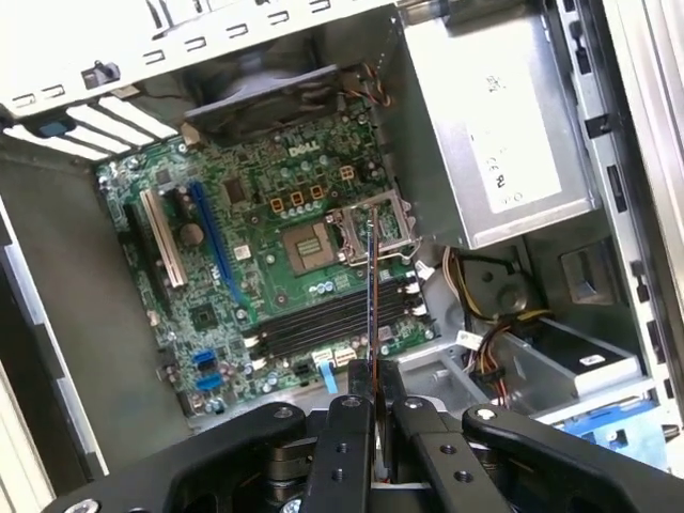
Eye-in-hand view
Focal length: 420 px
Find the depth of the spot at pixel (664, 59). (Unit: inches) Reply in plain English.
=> The range from the camera to the spot at pixel (664, 59) is 8.9in.
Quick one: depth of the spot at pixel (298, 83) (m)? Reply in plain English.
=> In camera coordinates, the spot at pixel (298, 83) has a depth of 0.237m.
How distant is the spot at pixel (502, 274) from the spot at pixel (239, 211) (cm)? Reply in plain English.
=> The distance of the spot at pixel (239, 211) from the spot at pixel (502, 274) is about 24.9cm.
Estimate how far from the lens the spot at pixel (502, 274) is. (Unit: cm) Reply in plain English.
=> The distance between the lens and the spot at pixel (502, 274) is 39.7cm.
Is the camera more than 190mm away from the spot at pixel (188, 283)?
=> Yep.
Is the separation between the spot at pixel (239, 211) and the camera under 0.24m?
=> Nope.
